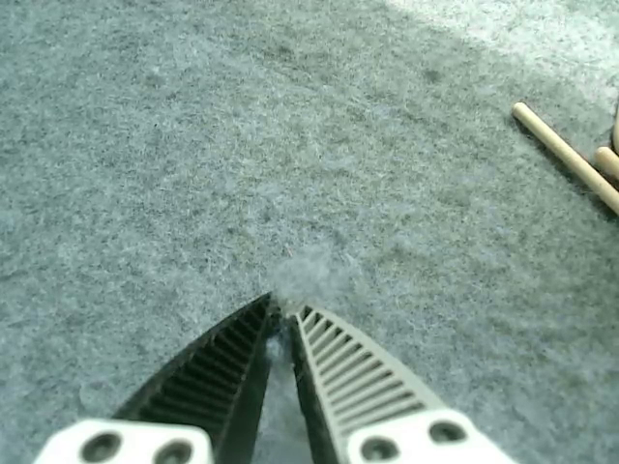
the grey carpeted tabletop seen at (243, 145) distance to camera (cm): 18.4
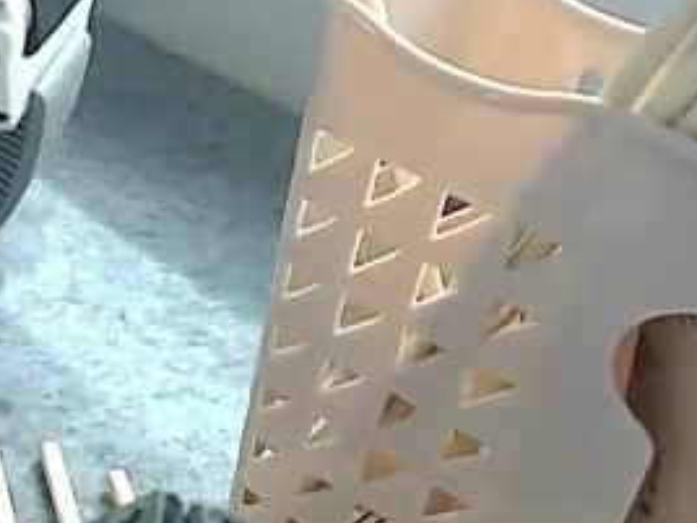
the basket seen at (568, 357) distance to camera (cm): 22.1
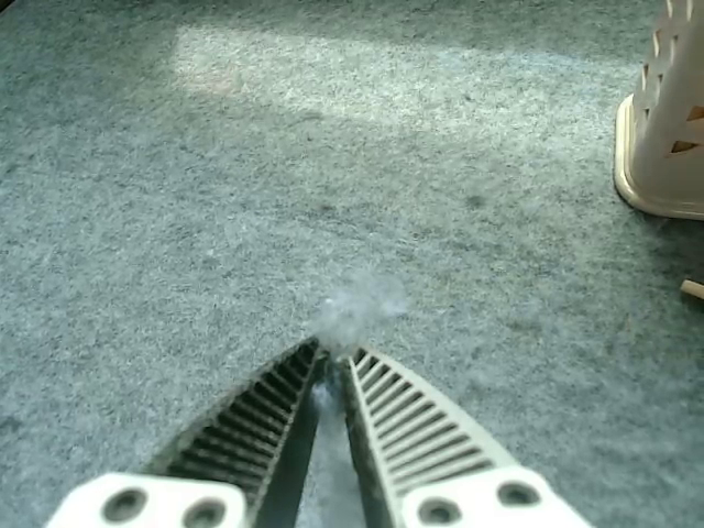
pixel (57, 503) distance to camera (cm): 18.3
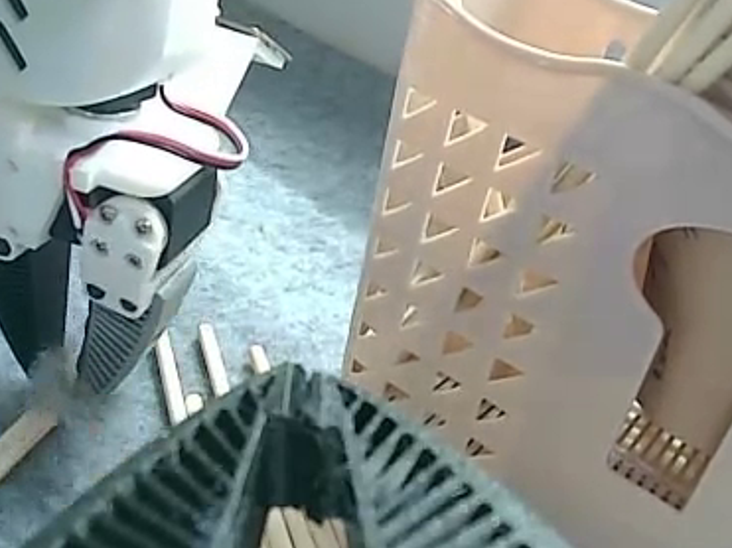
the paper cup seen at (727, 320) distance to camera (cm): 21.0
